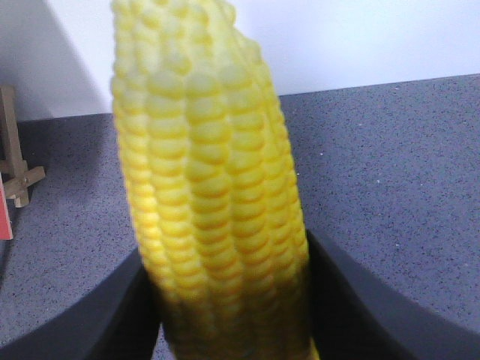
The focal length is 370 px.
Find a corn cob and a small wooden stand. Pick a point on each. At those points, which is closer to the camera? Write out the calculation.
Corn cob: at (205, 155), depth ≈ 8.0 cm
Small wooden stand: at (22, 178), depth ≈ 51.5 cm
Depths: 8.0 < 51.5
Closer to the camera: corn cob
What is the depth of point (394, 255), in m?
0.408
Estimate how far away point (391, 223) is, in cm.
42.6
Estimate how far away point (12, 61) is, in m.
0.519
